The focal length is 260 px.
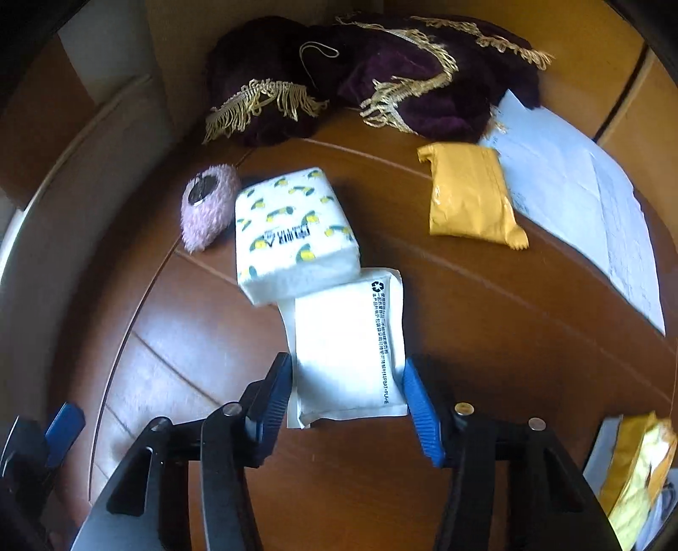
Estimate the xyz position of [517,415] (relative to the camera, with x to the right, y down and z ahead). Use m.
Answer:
(0.098, 0.070, 0.111)

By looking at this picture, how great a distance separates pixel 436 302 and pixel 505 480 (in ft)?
0.382

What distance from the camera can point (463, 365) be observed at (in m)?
0.123

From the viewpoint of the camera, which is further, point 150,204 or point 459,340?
point 150,204

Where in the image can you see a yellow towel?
(640, 466)

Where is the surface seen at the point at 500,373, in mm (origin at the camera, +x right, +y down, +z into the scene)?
(86, 46, 120)

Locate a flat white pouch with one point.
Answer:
[345, 343]

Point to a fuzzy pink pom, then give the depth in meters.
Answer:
(208, 208), 0.127 meters

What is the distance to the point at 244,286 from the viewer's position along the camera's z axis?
110mm

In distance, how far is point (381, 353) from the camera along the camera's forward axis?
0.369ft

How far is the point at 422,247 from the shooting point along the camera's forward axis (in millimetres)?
147

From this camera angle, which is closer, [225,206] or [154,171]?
[225,206]

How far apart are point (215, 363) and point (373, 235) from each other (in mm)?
115

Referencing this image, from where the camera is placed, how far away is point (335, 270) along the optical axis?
0.114 m

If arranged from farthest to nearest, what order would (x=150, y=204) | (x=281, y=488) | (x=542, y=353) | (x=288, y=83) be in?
(x=150, y=204), (x=288, y=83), (x=542, y=353), (x=281, y=488)

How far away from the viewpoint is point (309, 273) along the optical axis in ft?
0.367

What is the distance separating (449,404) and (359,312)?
0.188 ft

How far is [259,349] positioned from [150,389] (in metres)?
0.081

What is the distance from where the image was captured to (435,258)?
0.472ft

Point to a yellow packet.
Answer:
(468,201)

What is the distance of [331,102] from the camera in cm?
19.3
